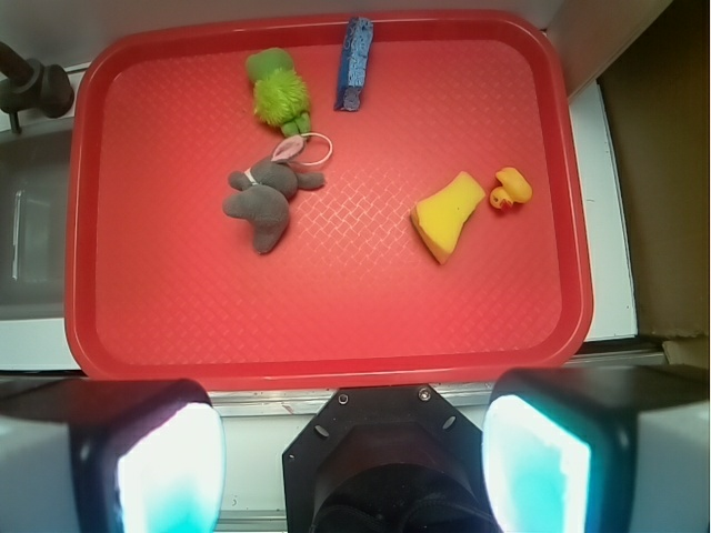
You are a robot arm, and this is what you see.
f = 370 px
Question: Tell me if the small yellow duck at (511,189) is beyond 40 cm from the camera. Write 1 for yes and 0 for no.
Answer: 0

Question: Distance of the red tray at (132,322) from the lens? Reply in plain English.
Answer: The depth of the red tray at (132,322) is 29.2 cm.

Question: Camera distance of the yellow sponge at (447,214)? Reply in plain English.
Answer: Seen from the camera, the yellow sponge at (447,214) lies at a depth of 27.0 cm.

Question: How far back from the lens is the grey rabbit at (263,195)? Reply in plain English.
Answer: The picture puts the grey rabbit at (263,195) at a depth of 25.4 cm.

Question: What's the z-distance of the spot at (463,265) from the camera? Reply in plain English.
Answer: The spot at (463,265) lies at roughly 28.8 cm from the camera.

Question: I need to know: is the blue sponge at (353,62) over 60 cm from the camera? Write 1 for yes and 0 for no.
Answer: 0

